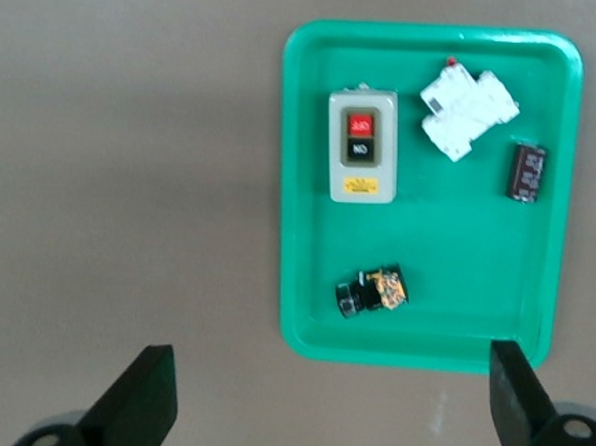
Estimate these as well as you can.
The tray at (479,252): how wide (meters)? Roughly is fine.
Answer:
About 0.26 m.
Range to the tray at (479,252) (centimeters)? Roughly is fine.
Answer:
About 52 cm.
